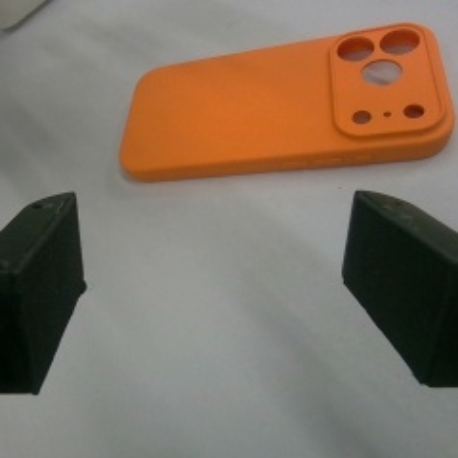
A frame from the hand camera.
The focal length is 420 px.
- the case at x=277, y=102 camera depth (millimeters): 199
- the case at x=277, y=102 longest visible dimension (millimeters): 150
